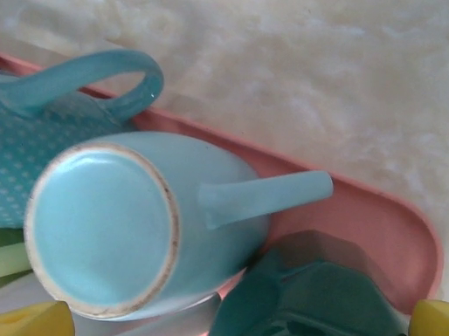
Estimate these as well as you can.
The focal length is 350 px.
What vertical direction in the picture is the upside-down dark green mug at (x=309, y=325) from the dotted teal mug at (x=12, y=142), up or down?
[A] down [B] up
A
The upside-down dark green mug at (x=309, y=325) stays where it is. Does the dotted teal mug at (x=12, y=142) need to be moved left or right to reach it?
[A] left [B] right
B
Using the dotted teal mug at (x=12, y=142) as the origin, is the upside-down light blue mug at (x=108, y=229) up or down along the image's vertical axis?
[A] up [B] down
B
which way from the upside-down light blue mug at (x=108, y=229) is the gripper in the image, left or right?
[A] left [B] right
B
